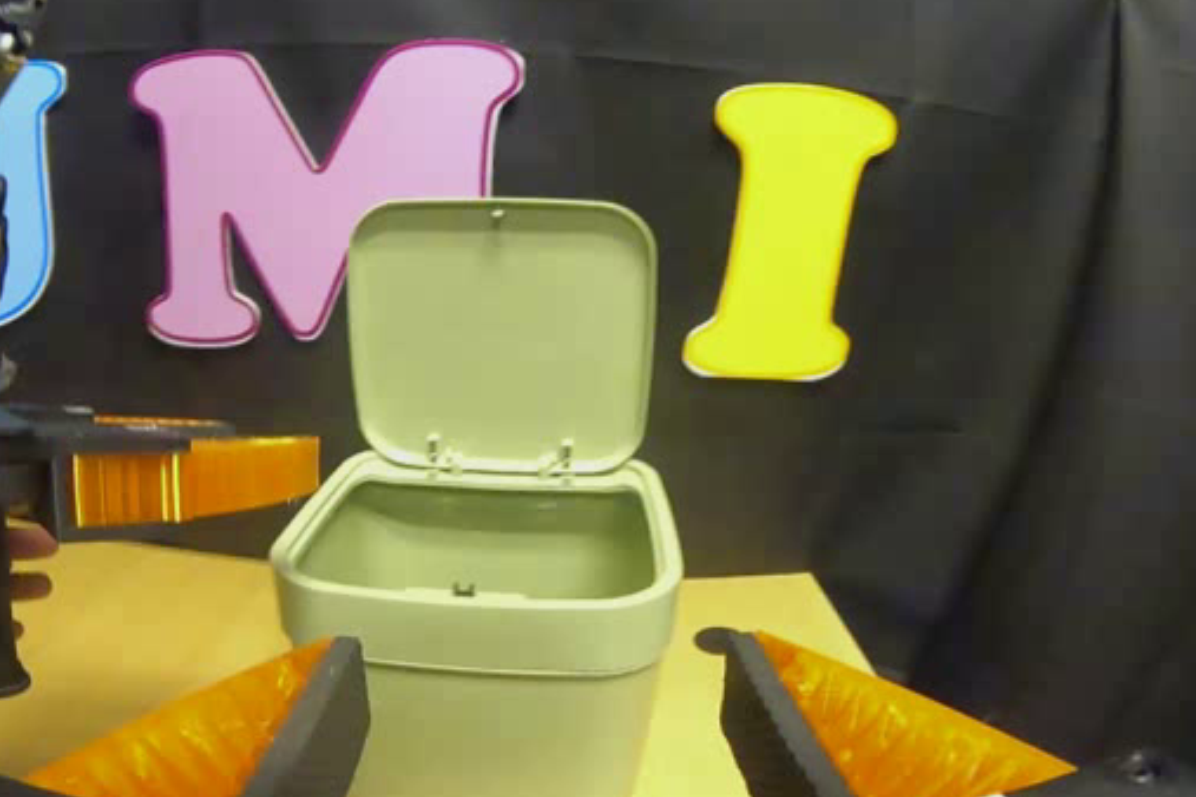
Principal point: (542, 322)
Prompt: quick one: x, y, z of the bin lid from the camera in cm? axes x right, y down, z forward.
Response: (-2.3, -3.5, 46.7)

